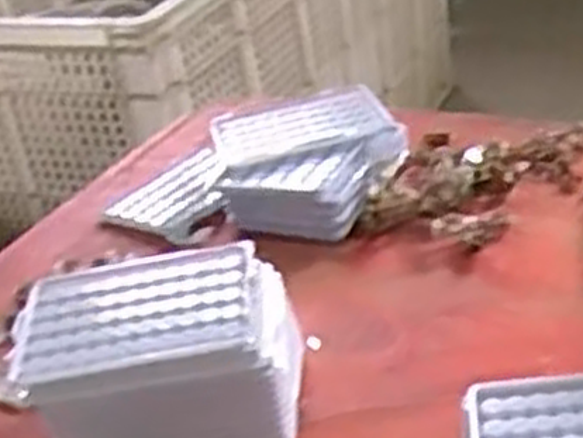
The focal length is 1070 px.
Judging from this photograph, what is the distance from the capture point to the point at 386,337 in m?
0.656

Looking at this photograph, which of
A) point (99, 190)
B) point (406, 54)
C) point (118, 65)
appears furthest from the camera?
point (406, 54)

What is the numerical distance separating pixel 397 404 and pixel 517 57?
1.984 metres

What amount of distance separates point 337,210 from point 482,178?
112 millimetres

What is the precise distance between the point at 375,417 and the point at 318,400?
0.119 ft

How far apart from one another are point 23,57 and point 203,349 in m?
0.838

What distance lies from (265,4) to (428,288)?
80.3 cm

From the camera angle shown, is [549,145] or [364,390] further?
[549,145]

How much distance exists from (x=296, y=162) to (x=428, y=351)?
20.6 centimetres

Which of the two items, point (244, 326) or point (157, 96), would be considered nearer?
point (244, 326)

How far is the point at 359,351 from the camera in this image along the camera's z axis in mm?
647

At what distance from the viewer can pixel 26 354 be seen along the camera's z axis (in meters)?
0.577

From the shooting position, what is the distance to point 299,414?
599 millimetres

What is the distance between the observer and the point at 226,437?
0.568 metres

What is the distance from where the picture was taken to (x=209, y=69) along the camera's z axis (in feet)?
4.363

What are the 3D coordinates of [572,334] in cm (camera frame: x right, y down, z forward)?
(16.3, 6.7, 61.9)

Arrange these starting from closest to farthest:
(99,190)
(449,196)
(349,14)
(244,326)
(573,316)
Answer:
(244,326) → (573,316) → (449,196) → (99,190) → (349,14)

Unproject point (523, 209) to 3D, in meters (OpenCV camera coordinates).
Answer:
(0.162, -0.007, 0.746)

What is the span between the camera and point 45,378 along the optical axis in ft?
1.847

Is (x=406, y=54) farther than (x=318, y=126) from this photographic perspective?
Yes

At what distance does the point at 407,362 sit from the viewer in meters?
0.633

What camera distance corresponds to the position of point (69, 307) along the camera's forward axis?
1.982 feet

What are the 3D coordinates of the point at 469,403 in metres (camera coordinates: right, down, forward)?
(0.092, 0.095, 0.551)
